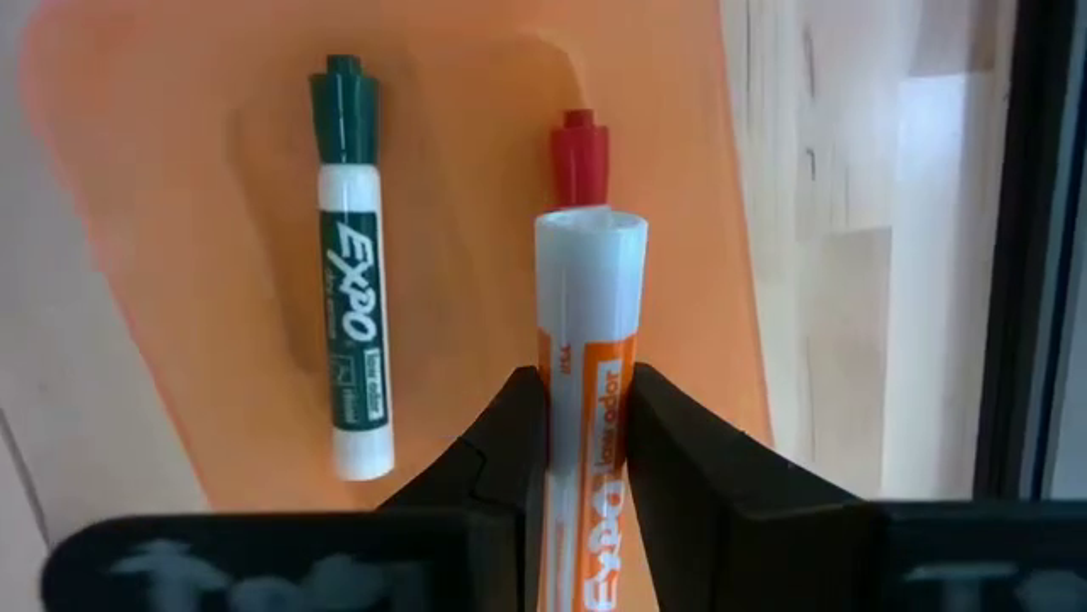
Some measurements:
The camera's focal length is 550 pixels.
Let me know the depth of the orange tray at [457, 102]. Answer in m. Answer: 0.168 m.
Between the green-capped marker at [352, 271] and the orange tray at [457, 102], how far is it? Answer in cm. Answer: approx 6.1 cm
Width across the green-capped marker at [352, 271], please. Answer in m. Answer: About 0.016 m, judging by the image.
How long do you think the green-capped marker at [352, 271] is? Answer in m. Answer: close to 0.119 m
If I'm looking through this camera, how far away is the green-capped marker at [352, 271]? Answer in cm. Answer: 15.1 cm from the camera.
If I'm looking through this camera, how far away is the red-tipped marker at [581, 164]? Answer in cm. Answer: 16.6 cm.
